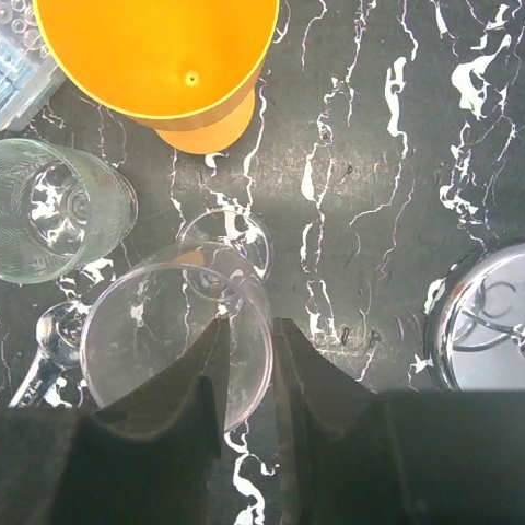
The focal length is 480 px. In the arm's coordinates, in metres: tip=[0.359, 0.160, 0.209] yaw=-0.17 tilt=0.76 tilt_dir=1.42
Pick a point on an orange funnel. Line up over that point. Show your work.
Orange funnel: pixel (164, 57)
Where the gripper would land: (253, 264)
Gap right in the image ≈ -0.046 m
Gap up in the image ≈ 0.118 m
Image right, in the arm's axes = (cos(yaw), sin(yaw)) = (cos(-0.17), sin(-0.17)) = (0.986, -0.169)
Image up, in the arm's axes = (-sin(yaw), cos(yaw)) = (0.169, 0.986)
Move = gap right × image right + gap up × image up = -0.046 × (0.986, -0.169) + 0.118 × (0.169, 0.986) = (-0.025, 0.124) m
New position = tip + move = (0.359, 0.160) + (-0.025, 0.124) = (0.334, 0.284) m
Length of the move = √((-0.025)² + 0.124²) = 0.126 m
Already lined up (within 0.02 m)? 0.126 ≥ 0.02, so no
